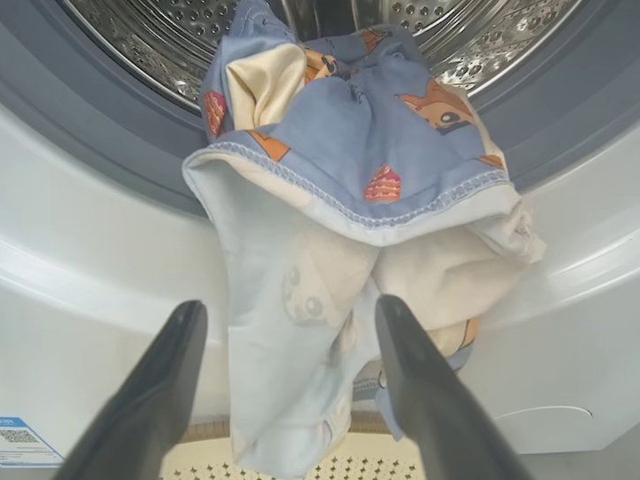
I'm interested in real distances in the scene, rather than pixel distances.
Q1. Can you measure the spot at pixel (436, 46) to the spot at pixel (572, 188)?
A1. ~32.8 centimeters

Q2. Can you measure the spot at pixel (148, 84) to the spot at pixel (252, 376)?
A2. ~18.5 centimeters

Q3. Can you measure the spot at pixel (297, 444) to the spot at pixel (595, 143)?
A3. ~21.3 centimeters

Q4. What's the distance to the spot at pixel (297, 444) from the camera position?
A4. ~23.6 centimeters

